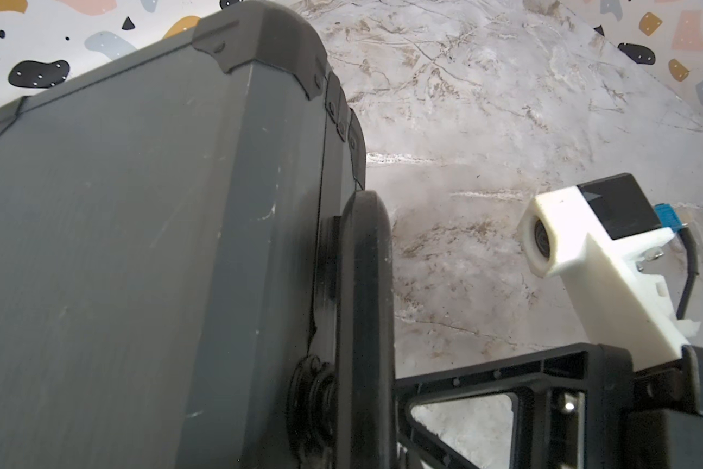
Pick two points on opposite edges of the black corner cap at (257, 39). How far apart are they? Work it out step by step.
Real span ≈ 5.2 cm
Edges: (199, 22), (326, 61)
Span in pixels = √((326 − 199)² + (61 − 22)²) = 133 px
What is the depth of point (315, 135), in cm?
14.2
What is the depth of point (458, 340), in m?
0.281
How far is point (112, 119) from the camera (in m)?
0.148
